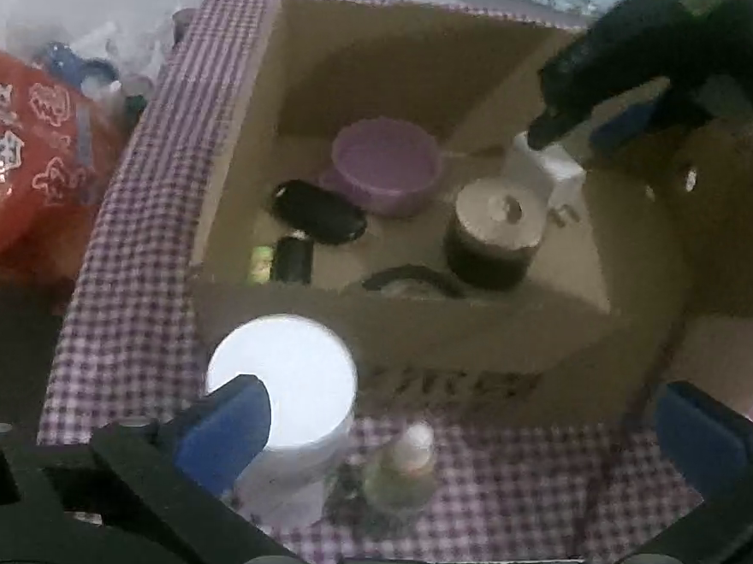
**Toward which side of the frame must the purple bowl at 387,164 be moved to get to the cardboard box at 677,279? Say left or right.**
Right

**Considering the gripper fingers open to 3.5cm, is the purple bowl at 387,164 narrow enough to fit between them? Answer yes or no.**
No

**Vertically in the image, from the purple bowl at 387,164 to the cardboard box at 677,279: up or down?**
Down

